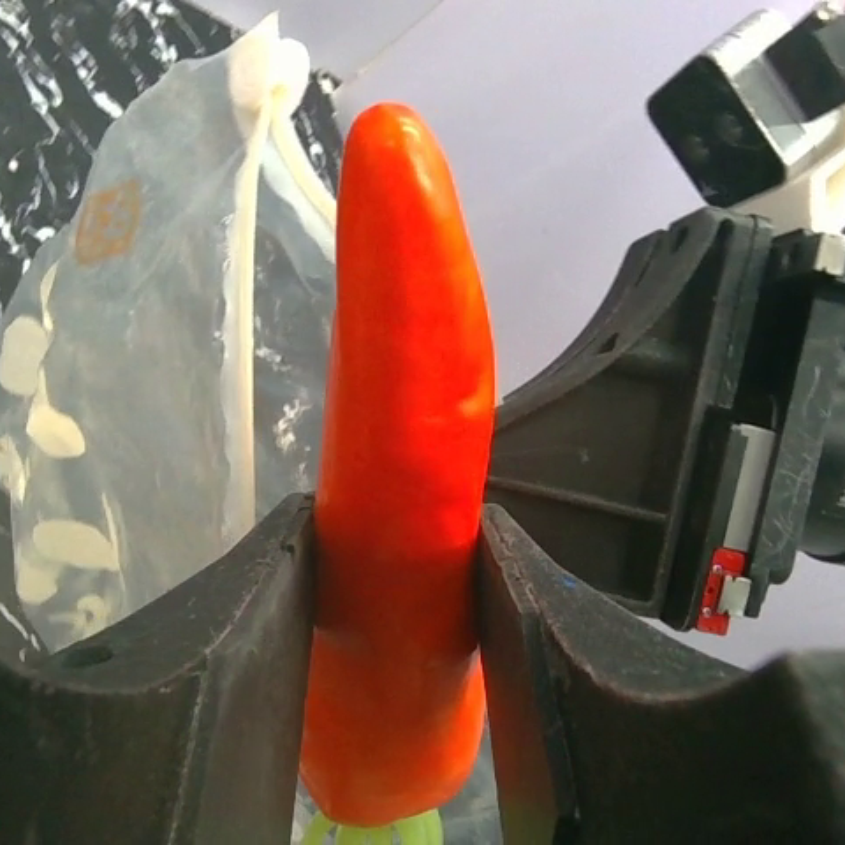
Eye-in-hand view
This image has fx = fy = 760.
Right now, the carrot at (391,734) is 1.6 in from the gripper tips.
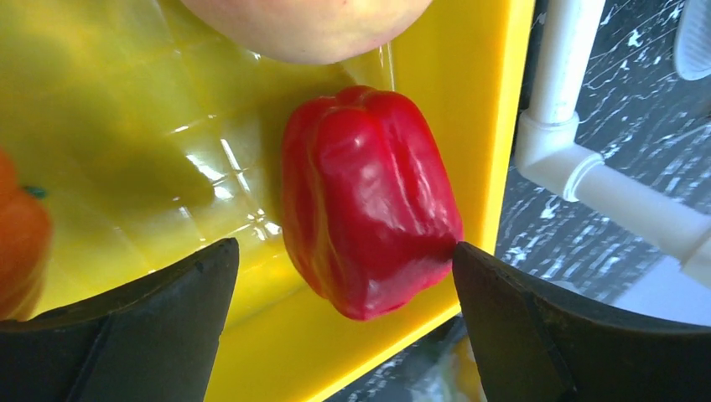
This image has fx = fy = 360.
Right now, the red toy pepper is 1.2 in from the gripper tips.
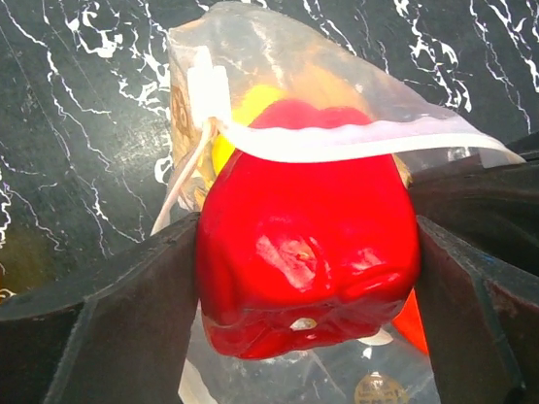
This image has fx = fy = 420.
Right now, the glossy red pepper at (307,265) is 1.6 in from the gripper tips.
